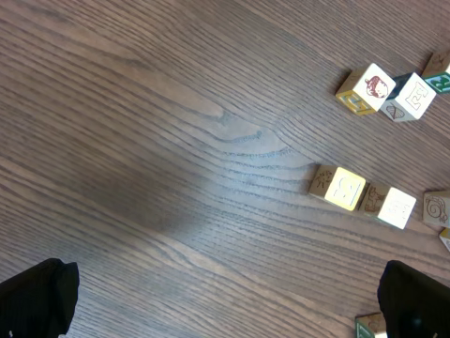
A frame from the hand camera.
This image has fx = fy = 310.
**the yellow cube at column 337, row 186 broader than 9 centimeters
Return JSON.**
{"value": false}

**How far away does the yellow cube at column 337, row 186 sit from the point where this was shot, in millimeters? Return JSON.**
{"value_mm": 261}

